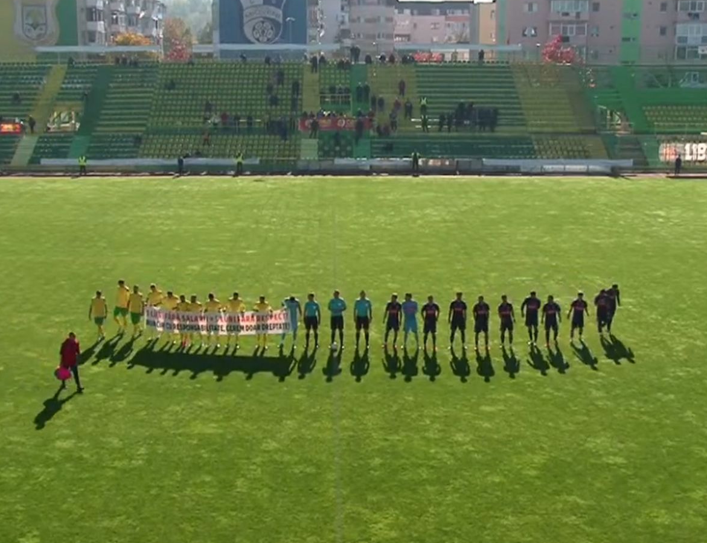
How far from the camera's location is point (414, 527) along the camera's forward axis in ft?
42.6

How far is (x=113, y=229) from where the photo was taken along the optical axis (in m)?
34.6

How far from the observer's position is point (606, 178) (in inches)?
1984

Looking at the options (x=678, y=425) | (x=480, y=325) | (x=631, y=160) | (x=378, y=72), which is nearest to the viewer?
(x=678, y=425)

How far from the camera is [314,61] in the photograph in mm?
65278

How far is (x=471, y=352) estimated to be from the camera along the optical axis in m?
20.6

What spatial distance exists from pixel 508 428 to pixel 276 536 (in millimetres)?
5291

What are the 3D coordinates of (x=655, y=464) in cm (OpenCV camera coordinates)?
(480, 307, 1488)

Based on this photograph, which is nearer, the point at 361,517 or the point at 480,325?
the point at 361,517

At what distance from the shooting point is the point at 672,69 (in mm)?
67336

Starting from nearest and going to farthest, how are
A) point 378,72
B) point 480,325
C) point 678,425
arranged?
point 678,425 → point 480,325 → point 378,72

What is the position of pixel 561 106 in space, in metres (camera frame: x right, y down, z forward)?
(13.73, -10.92, 61.98)

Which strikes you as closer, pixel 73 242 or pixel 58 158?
pixel 73 242

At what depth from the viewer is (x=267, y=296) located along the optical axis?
976 inches

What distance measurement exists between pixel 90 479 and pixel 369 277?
1379 centimetres

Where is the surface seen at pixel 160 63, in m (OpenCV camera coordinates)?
(-13.62, -14.71, 66.25)

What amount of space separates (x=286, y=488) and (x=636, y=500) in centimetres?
516

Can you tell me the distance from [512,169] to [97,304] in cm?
3586

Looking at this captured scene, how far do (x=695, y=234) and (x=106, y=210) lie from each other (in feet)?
76.4

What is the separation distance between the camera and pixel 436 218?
121ft

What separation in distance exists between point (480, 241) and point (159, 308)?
46.7 feet

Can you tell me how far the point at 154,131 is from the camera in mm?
59486
